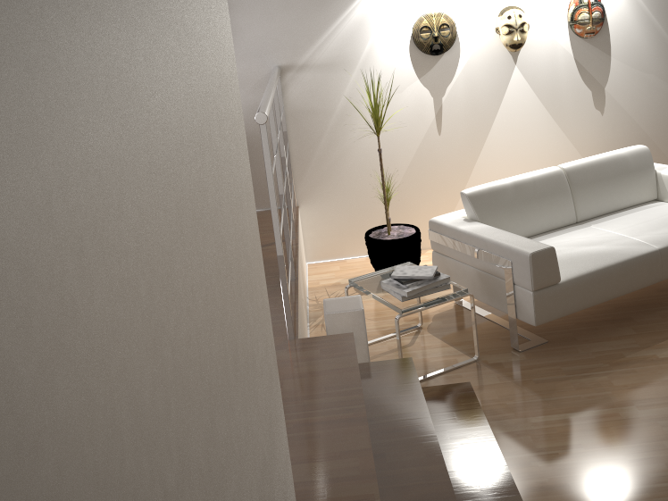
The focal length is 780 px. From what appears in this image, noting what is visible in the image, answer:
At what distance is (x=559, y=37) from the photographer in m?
5.50

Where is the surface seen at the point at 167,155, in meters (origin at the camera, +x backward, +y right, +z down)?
(-0.99, -0.21, -0.12)

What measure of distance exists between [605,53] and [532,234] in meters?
1.71

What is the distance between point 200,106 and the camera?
52.1 inches

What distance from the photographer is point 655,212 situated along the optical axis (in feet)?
16.2

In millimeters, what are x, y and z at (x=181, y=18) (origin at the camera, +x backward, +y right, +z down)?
(-1214, -246, -372)

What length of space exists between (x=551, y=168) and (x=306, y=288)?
1800 mm

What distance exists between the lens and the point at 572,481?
324 cm

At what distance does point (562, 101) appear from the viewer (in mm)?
5649

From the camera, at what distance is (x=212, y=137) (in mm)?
1433

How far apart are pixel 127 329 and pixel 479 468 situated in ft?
8.54

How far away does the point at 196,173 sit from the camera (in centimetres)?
121

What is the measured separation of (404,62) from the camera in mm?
5512

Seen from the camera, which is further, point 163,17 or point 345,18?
point 345,18

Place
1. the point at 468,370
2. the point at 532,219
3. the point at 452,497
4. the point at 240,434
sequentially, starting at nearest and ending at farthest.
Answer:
the point at 240,434
the point at 452,497
the point at 468,370
the point at 532,219

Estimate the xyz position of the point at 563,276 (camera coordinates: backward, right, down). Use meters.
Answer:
(-4.17, 1.18, 0.12)

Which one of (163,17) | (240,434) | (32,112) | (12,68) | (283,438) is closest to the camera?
(12,68)

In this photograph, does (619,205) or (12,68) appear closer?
(12,68)

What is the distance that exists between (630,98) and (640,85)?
121 millimetres

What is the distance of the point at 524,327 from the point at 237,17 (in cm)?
282

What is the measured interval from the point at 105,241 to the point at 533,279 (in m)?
3.55

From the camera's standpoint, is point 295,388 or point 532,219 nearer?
point 295,388

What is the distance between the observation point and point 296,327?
12.3 ft
